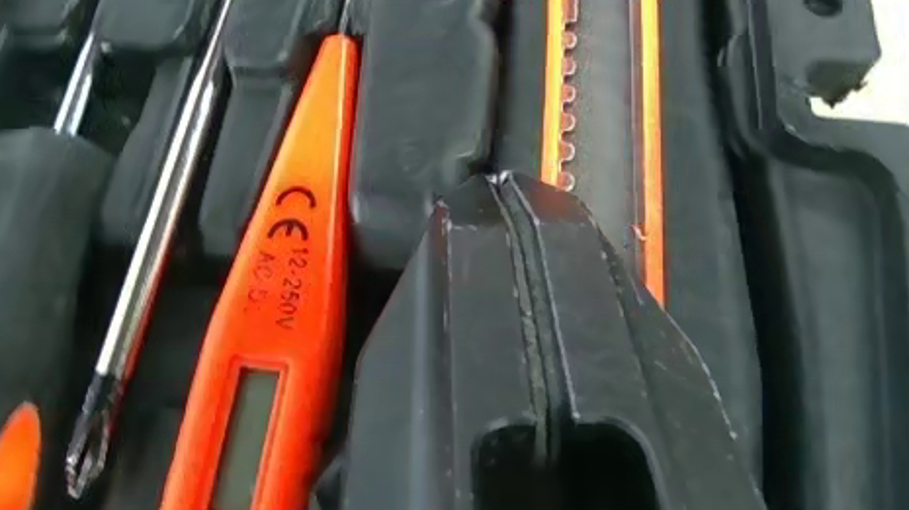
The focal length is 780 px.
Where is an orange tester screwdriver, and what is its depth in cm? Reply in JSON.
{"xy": [243, 473], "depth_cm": 9.6}
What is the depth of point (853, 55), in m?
0.102
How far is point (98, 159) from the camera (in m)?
0.118
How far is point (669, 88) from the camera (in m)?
0.111
